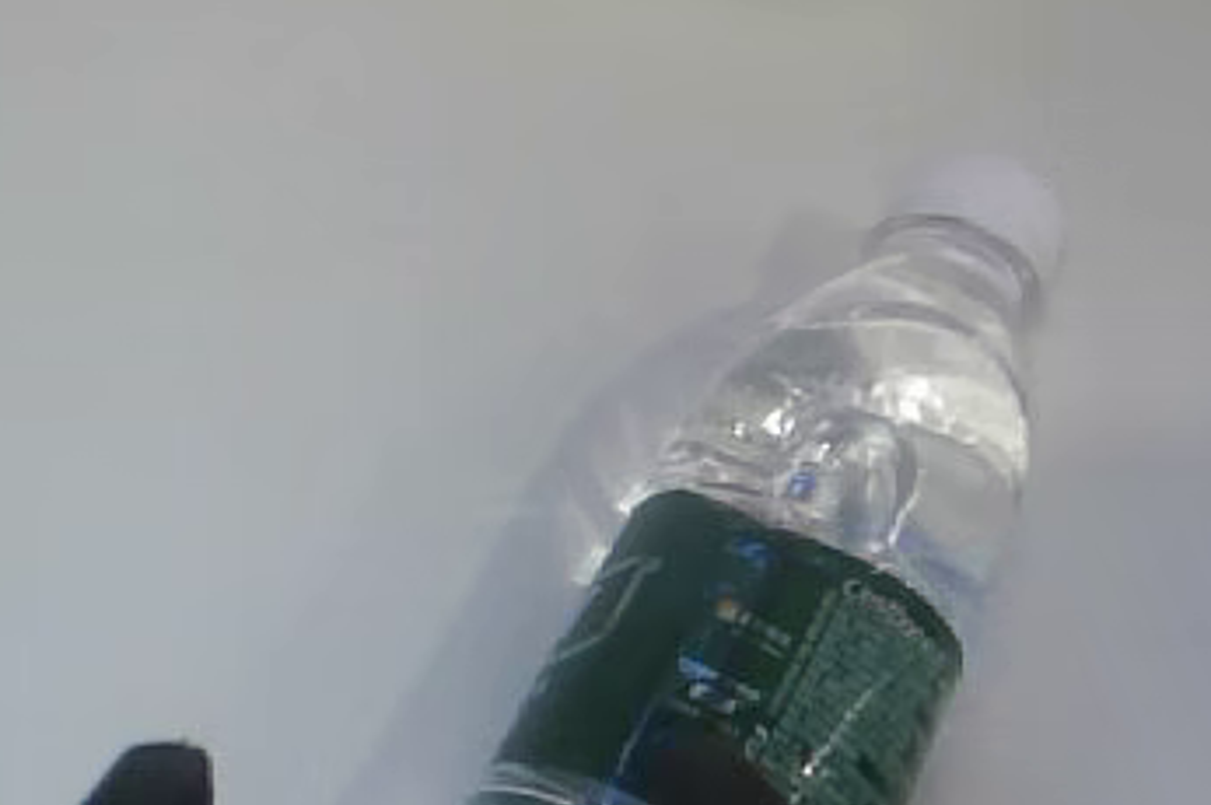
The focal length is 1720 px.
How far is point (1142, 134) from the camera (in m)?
0.376
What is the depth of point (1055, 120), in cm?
37.8
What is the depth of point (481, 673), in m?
0.319
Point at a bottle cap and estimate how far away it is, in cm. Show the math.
Position in the image: (992, 190)
Edges: (917, 175), (1062, 238)
Span in pixels = sqrt((1062 - 917)^2 + (238 - 175)^2) = 158 px
Actual span: about 2.8 cm
Distance = focal length * actual span / span in pixels = 1720 * 2.8 / 158 = 30.5 cm
